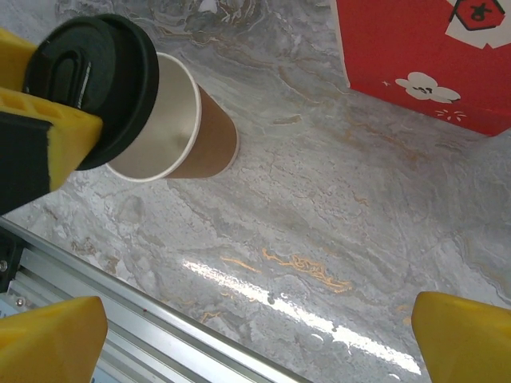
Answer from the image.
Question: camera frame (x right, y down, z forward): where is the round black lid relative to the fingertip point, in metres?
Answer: (-0.084, -0.099, 0.065)

